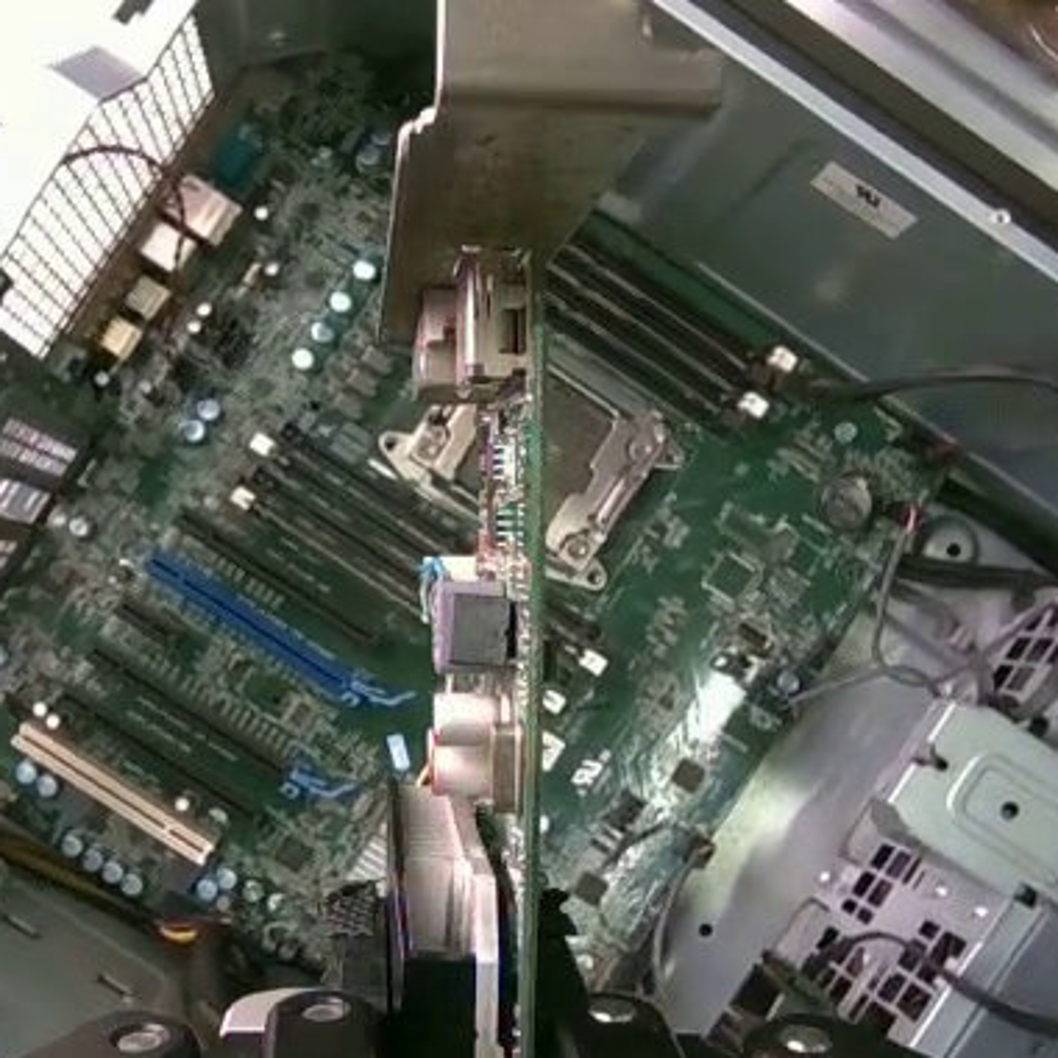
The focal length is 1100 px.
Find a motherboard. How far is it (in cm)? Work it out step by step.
Pixel: (193, 697)
Edges: (76, 378), (736, 793)
Size in the image = √((736 - 76)² + (793 - 378)²) = 780 px
True size ≈ 30.0 cm
Depth = focal length × true size / size in the image = 1100 × 30.0 / 780 = 42.3 cm
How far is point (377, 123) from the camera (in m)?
0.42
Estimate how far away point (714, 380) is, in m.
0.42
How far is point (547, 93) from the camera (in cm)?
9.3
